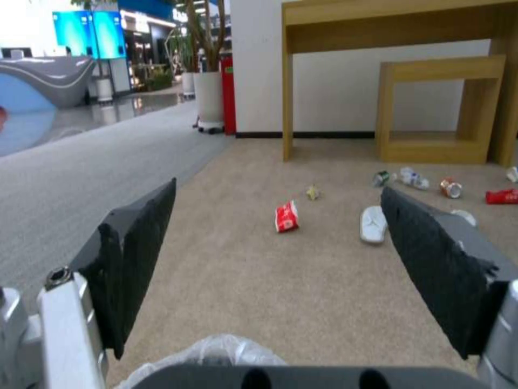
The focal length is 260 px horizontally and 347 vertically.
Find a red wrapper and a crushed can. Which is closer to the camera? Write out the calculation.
Red wrapper: at (286, 216), depth ~ 110.2 cm
Crushed can: at (450, 188), depth ~ 122.1 cm
Depths: 110.2 < 122.1
Closer to the camera: red wrapper
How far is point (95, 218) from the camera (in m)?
1.29
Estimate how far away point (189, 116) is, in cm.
385.6
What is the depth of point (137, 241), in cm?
10.0
